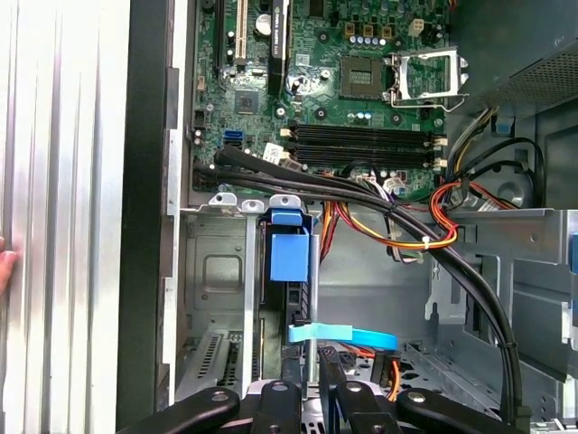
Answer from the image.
Operator: Can you tell how far the spot at pixel (x=158, y=111) is from the camera? [cm] Just the number.
Robot: 18
Operator: How do the spot at pixel (x=25, y=406) and the spot at pixel (x=138, y=358) compare, which is closer to the camera?
Robot: spot at pixel (x=138, y=358)
Operator: Estimate how far from the lens the spot at pixel (x=176, y=172) is. [cm] Just the number.
Robot: 18
